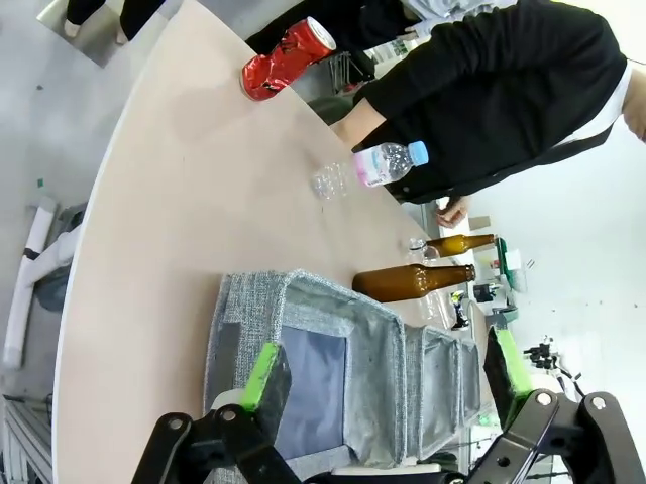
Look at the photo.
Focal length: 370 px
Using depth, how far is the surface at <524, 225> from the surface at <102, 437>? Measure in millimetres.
About 3274 millimetres, straight-line.

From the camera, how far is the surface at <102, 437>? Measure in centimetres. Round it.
Estimated at 21 centimetres.

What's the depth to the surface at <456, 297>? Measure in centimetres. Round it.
The camera is 110 centimetres from the surface at <456, 297>.

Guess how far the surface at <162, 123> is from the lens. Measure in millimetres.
Roughly 319 millimetres.

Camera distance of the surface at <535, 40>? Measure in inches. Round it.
It's about 21 inches away.

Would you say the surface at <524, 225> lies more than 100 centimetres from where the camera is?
yes

